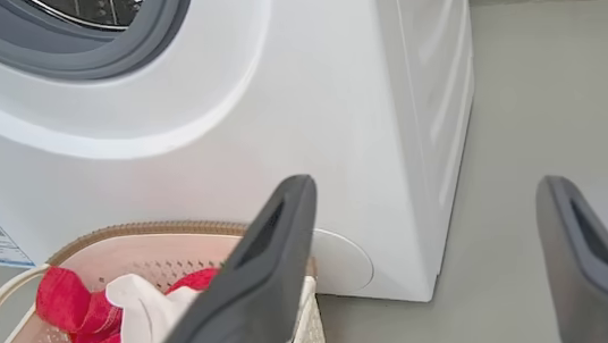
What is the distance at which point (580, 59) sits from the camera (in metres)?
0.936

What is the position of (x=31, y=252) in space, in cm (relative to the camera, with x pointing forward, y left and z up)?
(79.5, 34.7, -10.4)

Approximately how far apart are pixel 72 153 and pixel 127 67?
0.136 metres

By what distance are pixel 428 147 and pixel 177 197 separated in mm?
264

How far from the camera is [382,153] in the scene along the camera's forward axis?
1.579 feet

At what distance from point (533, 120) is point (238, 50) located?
0.552 m

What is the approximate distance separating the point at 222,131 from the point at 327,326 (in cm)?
27.2

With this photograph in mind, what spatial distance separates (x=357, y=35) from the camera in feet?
1.346

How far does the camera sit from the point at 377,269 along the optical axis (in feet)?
1.941

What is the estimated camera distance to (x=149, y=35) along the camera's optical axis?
0.501 meters

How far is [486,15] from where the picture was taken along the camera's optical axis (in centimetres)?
115.0

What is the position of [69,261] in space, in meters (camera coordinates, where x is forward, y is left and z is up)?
(0.643, 0.243, -0.094)

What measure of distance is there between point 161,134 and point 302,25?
218 millimetres

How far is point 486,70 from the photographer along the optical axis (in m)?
0.981

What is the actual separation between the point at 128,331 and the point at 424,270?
0.927ft

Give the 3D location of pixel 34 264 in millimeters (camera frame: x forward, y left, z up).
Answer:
(817, 353, -122)

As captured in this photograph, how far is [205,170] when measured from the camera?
569 millimetres

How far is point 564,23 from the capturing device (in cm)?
104.3
